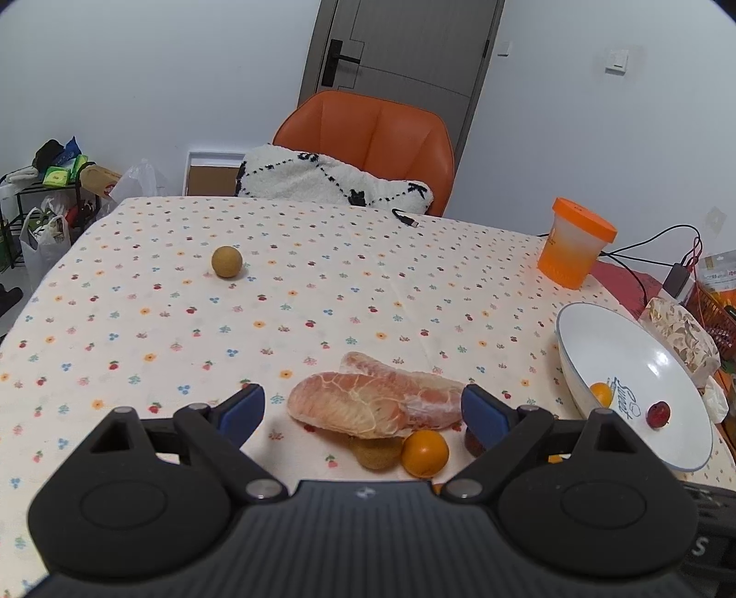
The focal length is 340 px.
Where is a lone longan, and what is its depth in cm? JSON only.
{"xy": [227, 261], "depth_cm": 26.1}
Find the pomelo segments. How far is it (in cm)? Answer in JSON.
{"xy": [368, 405], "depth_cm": 15.4}
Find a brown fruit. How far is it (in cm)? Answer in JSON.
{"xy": [375, 456], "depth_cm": 15.6}
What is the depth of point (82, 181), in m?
1.056
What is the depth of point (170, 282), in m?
0.248
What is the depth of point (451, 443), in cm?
18.7
